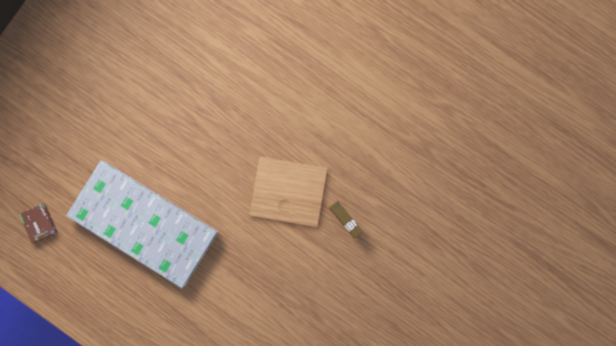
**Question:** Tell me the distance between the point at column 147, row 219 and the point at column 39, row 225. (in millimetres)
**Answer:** 178

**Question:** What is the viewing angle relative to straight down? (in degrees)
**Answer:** 4

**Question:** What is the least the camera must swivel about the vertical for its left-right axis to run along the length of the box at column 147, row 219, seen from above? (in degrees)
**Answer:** 32

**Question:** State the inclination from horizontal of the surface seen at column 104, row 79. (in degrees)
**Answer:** 0

